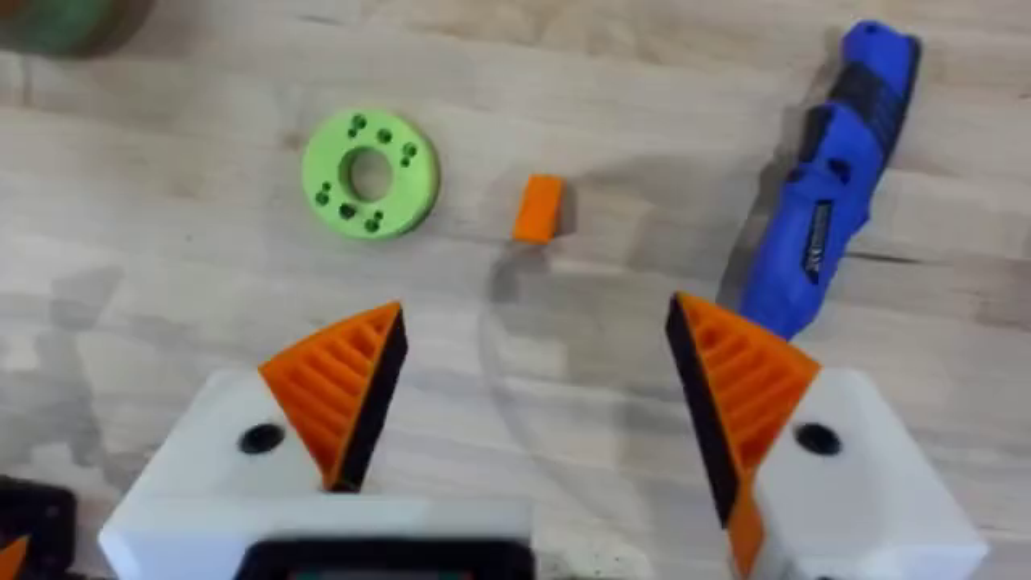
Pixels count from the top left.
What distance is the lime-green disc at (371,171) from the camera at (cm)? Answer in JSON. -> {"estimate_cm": 41.0}
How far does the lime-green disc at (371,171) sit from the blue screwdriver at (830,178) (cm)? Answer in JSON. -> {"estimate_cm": 29.5}
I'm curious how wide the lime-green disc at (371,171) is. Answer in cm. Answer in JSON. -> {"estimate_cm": 9.1}
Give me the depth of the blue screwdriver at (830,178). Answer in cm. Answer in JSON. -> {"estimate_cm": 34.9}
